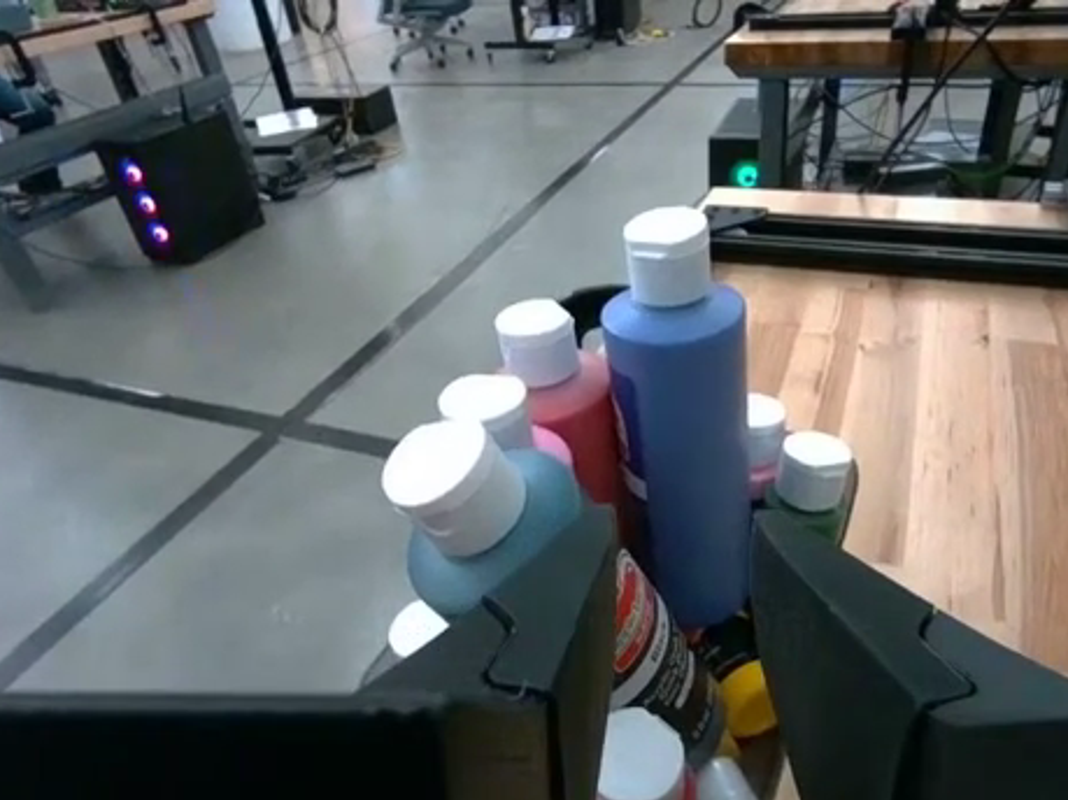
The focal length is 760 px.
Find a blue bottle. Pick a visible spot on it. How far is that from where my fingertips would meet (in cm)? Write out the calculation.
Where the fingertips would meet: at (686, 556), depth ≈ 11.0 cm
Blue bottle: at (675, 317), depth ≈ 24.6 cm
Forward = object depth - fingertip depth = 24.6 - 11.0 = 13.6 cm
Right of the fingertips ≈ 0.9 cm
Down from the fingertips ≈ -5.4 cm
Distance = √(forward² + right² + down²) = √(13.6² + 0.9² + (-5.4)²) = 14.7 cm
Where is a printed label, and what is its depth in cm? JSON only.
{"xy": [661, 677], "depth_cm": 22.4}
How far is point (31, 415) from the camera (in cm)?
217.1
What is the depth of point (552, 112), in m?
4.32
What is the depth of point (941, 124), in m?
2.72
